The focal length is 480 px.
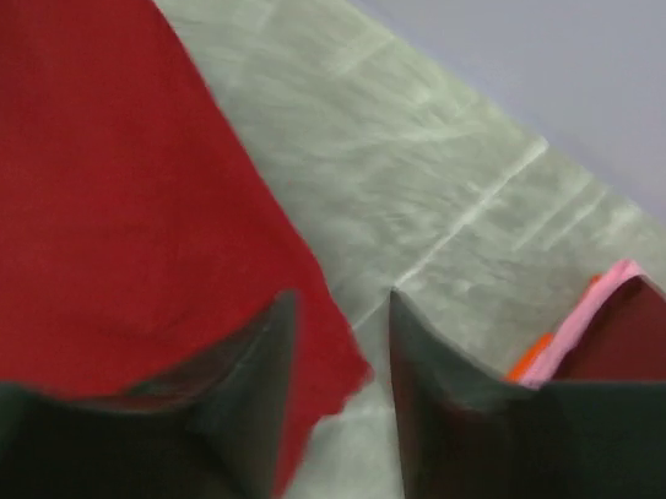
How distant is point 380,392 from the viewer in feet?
1.122

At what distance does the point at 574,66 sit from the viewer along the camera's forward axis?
0.302 m

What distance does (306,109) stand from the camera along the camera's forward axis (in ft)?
1.141

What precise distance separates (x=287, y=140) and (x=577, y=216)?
0.232 m

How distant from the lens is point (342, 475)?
33.5cm

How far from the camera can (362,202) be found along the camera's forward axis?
0.349m

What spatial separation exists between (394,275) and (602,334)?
0.141 metres

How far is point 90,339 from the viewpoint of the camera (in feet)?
1.000

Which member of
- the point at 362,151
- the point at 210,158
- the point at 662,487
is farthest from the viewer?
the point at 362,151

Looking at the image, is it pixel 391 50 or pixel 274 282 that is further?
pixel 391 50

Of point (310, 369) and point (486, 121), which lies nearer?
point (310, 369)

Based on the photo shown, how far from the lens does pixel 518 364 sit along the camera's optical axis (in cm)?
35.4

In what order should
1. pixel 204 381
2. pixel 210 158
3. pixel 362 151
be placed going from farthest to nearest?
1. pixel 362 151
2. pixel 210 158
3. pixel 204 381

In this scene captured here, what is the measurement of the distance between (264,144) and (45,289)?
6.56 inches

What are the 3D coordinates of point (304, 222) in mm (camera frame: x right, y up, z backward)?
(-20, 19, -343)

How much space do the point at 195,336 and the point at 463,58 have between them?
27.4 cm

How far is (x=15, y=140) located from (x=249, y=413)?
0.294m

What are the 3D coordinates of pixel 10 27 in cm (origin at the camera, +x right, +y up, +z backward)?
(-19.6, 13.5, -29.8)

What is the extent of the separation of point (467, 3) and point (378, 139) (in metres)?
0.108

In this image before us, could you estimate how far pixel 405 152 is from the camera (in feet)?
1.165

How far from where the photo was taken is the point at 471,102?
1.194 ft

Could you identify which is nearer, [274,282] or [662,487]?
[662,487]

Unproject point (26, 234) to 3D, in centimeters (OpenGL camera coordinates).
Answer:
(-18.9, 0.9, -30.4)
